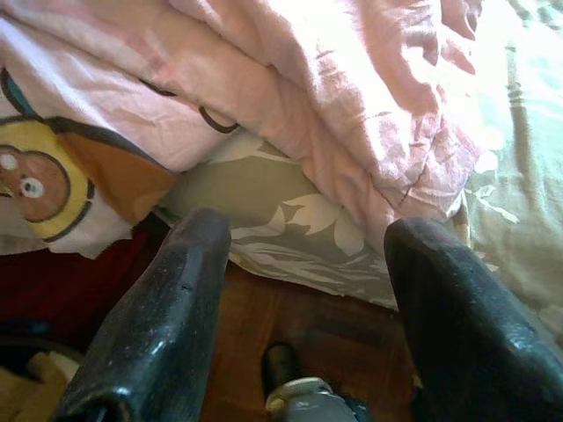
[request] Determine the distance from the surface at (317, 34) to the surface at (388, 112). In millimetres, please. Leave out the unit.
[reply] 65
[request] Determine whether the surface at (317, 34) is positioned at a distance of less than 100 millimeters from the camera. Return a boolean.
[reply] false
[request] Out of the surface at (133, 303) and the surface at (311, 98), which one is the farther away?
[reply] surface at (311, 98)
